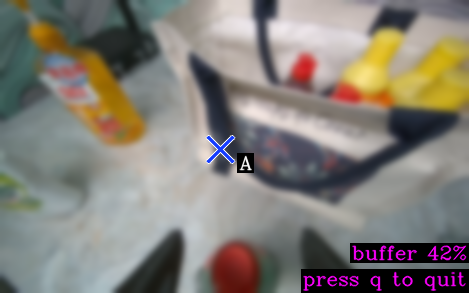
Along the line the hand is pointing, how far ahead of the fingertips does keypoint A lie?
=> 21.2cm.
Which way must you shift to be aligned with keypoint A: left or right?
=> Left.
